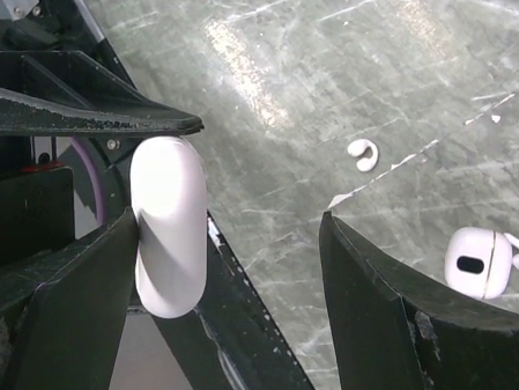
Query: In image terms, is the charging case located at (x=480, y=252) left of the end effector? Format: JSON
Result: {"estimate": false}
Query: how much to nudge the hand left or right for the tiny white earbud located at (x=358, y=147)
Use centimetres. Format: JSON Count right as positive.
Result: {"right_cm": 10.2}
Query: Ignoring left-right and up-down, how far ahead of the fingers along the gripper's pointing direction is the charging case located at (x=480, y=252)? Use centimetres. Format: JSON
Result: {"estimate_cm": 9.0}
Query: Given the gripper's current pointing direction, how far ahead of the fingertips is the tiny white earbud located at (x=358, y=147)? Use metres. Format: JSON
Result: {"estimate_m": 0.180}
